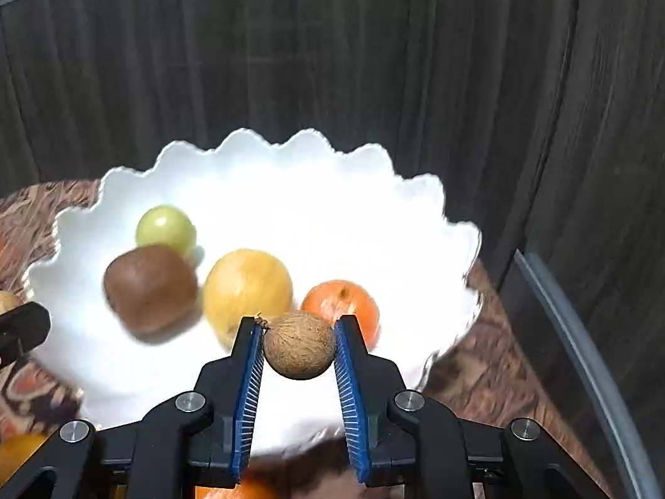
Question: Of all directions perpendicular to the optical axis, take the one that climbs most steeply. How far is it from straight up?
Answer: About 41 degrees

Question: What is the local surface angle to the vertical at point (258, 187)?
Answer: About 46 degrees

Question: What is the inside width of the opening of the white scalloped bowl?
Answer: About 26.6cm

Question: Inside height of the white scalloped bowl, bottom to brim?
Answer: About 6.1cm

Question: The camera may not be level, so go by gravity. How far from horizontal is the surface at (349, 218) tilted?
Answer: About 42 degrees

